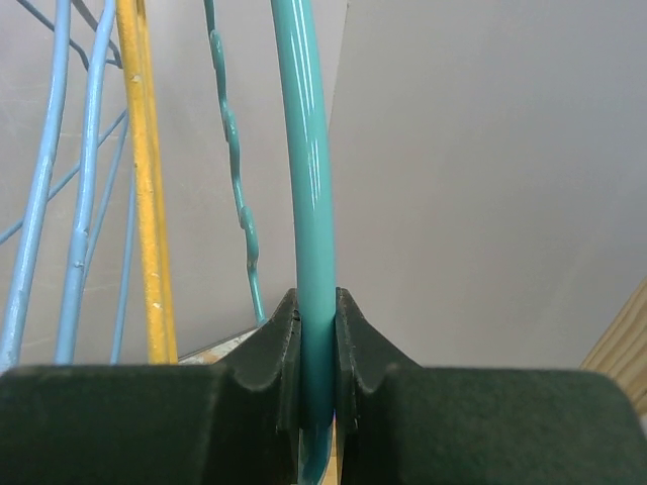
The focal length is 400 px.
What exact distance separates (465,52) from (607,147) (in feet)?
0.584

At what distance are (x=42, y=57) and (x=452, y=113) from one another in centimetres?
41.6

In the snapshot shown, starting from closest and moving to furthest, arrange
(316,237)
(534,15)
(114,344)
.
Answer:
(316,237) < (534,15) < (114,344)

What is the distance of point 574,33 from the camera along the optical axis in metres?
0.361

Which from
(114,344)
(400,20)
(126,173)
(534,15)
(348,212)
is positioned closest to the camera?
(534,15)

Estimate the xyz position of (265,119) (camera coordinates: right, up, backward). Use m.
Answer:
(-0.078, 0.170, -0.530)

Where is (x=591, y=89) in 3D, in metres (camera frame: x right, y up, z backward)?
(0.245, 0.144, -0.359)

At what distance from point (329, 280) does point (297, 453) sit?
0.046 m

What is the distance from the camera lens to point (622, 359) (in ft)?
0.874

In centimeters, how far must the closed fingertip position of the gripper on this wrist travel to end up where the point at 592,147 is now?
35.4

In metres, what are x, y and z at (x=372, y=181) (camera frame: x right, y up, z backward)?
(0.071, 0.095, -0.576)

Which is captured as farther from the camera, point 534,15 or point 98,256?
point 98,256

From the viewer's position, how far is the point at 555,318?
0.428 meters

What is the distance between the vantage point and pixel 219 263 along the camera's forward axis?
0.599 m

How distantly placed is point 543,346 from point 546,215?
14.9 centimetres

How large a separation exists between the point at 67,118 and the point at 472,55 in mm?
423

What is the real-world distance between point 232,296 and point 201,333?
0.076m

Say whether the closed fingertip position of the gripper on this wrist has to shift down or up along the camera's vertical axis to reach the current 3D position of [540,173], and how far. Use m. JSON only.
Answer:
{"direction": "up", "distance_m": 0.095}

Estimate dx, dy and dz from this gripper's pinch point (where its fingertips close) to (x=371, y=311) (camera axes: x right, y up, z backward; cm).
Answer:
(7.8, -8.5, -49.1)

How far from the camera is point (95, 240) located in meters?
0.456

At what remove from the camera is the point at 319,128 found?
4.27 inches

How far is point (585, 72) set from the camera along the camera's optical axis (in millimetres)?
360

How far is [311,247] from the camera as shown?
0.360 ft

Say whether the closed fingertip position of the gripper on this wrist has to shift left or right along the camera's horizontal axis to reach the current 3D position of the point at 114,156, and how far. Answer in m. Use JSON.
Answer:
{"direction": "left", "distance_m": 0.223}

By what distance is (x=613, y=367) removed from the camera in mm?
272

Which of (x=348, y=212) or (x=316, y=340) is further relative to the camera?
(x=348, y=212)

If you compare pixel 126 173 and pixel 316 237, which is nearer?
pixel 316 237
